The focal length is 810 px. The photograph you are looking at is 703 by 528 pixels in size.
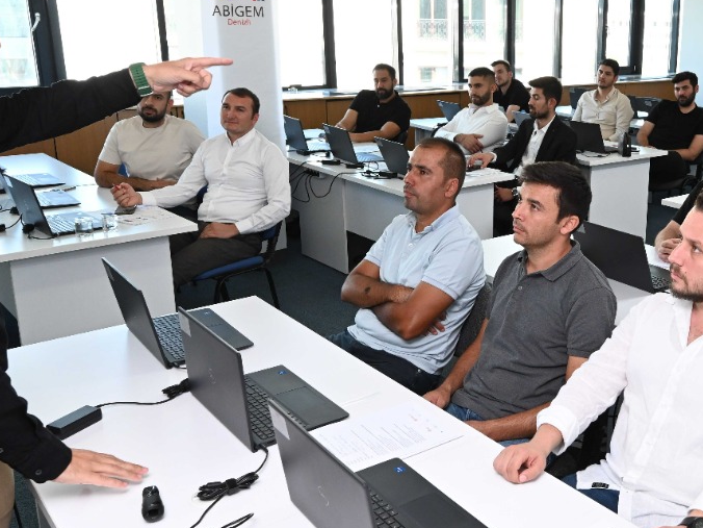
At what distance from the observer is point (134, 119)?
576 centimetres

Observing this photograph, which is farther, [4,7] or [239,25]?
[4,7]

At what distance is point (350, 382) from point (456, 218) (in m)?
0.92

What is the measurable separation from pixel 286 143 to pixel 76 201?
7.41 ft

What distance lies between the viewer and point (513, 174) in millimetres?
6062

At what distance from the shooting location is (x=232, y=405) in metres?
2.13

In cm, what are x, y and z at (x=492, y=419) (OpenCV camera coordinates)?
(45, 50, 255)

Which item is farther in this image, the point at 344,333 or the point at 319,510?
the point at 344,333

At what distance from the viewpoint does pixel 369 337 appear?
125 inches

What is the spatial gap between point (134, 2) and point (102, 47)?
0.54 meters

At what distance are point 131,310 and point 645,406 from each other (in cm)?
164

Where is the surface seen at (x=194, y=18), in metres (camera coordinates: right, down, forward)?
(-1.08, -1.77, 6.24)

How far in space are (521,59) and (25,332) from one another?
328 inches

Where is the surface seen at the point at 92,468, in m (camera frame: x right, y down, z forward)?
(-0.53, 0.43, 1.87)

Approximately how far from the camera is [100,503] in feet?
6.32

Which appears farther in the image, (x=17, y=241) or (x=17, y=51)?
(x=17, y=51)

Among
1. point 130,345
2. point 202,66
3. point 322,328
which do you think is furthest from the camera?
point 322,328

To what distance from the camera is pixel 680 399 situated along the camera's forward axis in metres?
1.84

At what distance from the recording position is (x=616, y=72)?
25.7ft

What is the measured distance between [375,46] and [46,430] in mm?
8593

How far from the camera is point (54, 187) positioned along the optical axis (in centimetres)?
547

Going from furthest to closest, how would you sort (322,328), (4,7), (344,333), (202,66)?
(4,7)
(322,328)
(344,333)
(202,66)

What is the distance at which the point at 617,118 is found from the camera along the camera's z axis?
7.47m
